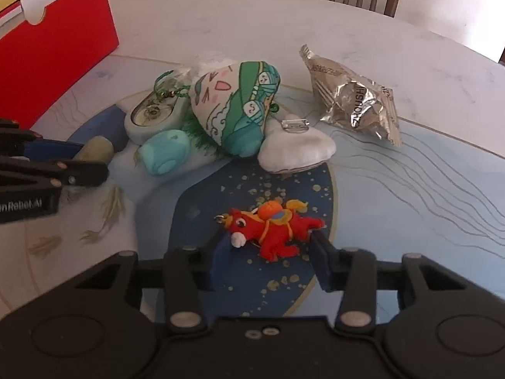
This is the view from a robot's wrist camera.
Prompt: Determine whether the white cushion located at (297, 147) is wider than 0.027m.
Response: yes

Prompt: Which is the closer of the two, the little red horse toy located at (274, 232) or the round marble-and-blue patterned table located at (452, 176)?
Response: the little red horse toy

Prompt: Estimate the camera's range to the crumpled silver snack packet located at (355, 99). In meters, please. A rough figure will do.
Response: 0.20m

